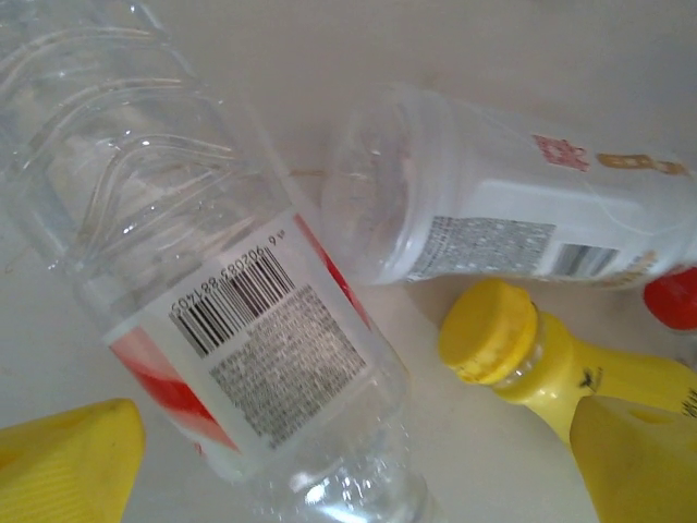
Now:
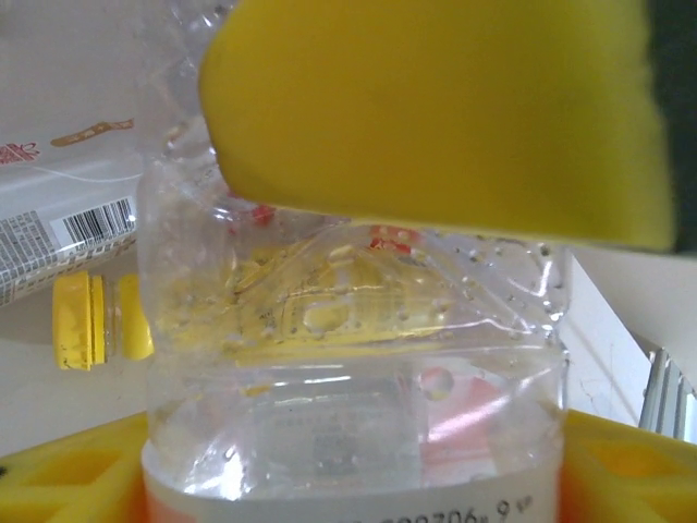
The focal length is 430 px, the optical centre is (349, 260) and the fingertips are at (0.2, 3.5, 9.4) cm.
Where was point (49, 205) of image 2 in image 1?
[568, 225]
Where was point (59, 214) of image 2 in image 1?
[565, 237]
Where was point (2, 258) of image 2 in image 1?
[503, 256]
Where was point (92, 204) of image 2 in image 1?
[592, 241]
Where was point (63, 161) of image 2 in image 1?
[604, 186]
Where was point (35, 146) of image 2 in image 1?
[584, 154]
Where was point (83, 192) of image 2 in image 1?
[597, 226]
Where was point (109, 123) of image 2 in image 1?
[652, 160]
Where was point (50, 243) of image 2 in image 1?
[539, 261]
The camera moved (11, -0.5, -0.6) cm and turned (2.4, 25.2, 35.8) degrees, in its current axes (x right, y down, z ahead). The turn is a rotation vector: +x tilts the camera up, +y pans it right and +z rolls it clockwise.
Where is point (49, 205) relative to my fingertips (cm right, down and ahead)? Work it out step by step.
In image 1: (568, 225)
Lens distortion: small
Without the rotation = (568, 225) rotated by (-2.4, -25.2, -35.8) degrees = (324, 190)
Parallax in x = 324 - 49 = 275 px
Pixels from centre = 324 - 349 = -25 px
Depth = (focal length * move right - pixels from centre * move ahead) / parallax = (430 * 11 - (-25) * (-0.6)) / 275 = (4730 - 15) / 275 = 4715 / 275 = 17.1 cm
Right of the camera ≈ -12.1 cm
Down from the camera ≈ -2.3 cm
From the fingertips = (right, down, depth) - fingertips = (-12.1, -2.3, 17.1) - (0.2, 3.5, 9.4) = (-12.3, -5.8, 7.7) cm
Would closing now pinch that exact spot? no
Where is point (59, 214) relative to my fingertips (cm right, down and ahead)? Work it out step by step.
In image 1: (565, 237)
Lens distortion: small
Without the rotation = (565, 237) rotated by (-2.4, -25.2, -35.8) degrees = (328, 200)
Parallax in x = 328 - 59 = 269 px
Pixels from centre = 328 - 349 = -21 px
Depth = (focal length * move right - pixels from centre * move ahead) / parallax = (430 * 11 - (-21) * (-0.6)) / 269 = (4730 - 12.6) / 269 = 4717.4 / 269 = 17.5 cm
Right of the camera ≈ -12.0 cm
Down from the camera ≈ -1.9 cm
From the fingertips = (right, down, depth) - fingertips = (-12.0, -1.9, 17.5) - (0.2, 3.5, 9.4) = (-12.2, -5.4, 8.1) cm
Would closing now pinch that exact spot? no
